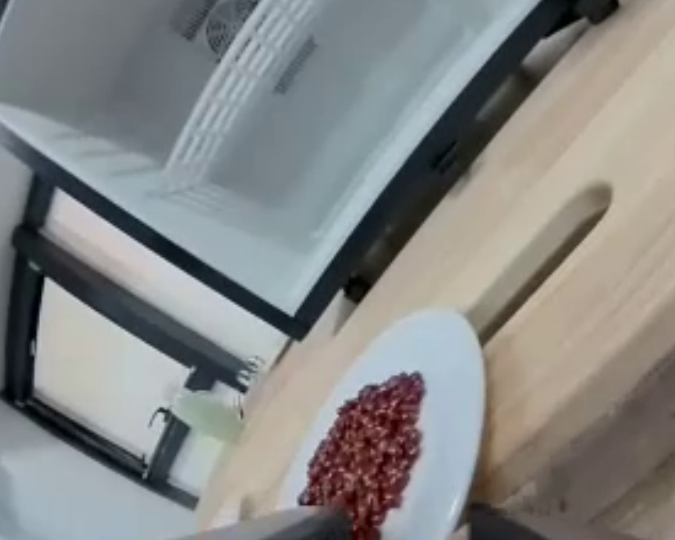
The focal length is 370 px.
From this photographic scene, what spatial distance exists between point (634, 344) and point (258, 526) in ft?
0.344

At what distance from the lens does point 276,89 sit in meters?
0.481

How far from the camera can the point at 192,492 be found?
64.25 inches

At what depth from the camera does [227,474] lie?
47.3cm

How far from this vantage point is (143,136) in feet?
1.531

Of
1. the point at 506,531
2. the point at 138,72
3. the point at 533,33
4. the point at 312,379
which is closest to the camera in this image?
the point at 506,531

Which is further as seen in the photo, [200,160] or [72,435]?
[72,435]

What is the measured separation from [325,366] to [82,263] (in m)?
1.331

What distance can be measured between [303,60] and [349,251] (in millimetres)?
296

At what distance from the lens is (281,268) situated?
388mm

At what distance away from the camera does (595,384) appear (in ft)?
0.257

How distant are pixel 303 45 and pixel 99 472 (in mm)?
1961

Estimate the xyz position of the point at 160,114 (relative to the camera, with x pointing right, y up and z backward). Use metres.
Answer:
(-0.248, 0.217, -0.500)

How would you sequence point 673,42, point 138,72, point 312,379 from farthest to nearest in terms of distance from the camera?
point 138,72
point 312,379
point 673,42

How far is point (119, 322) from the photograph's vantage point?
1.279m

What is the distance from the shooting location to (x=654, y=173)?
93 mm

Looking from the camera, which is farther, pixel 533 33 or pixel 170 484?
pixel 170 484

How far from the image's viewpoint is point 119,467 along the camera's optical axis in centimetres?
157.6

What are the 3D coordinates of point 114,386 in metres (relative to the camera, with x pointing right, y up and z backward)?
(-0.968, -0.463, -1.469)

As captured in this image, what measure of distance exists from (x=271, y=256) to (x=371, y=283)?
116 mm

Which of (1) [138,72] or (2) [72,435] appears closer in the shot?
(1) [138,72]

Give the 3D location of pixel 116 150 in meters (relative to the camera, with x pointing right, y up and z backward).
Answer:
(-0.244, 0.133, -0.392)

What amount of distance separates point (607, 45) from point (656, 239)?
0.196 m
